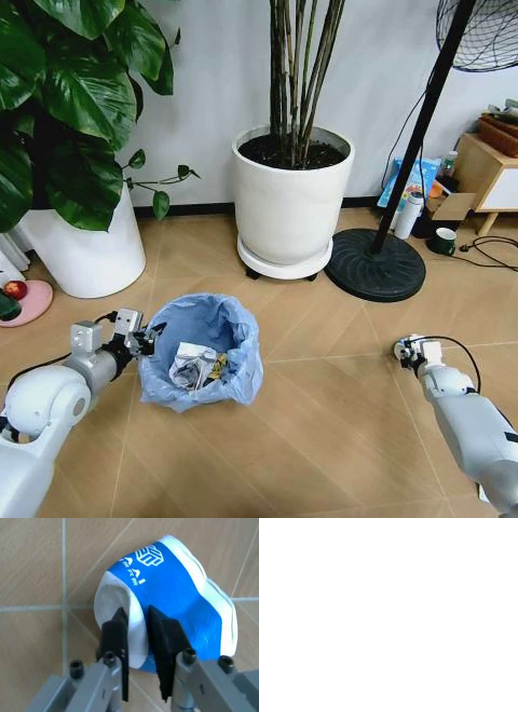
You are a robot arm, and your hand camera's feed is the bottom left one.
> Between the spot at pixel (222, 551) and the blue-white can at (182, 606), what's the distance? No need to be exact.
15 centimeters
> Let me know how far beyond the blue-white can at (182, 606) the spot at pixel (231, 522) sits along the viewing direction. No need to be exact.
12 centimeters
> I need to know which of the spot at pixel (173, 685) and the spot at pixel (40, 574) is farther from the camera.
the spot at pixel (40, 574)
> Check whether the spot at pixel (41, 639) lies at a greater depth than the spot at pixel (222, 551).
no
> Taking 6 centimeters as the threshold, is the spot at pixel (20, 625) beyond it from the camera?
yes
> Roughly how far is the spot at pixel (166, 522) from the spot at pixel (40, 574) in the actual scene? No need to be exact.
17 centimeters
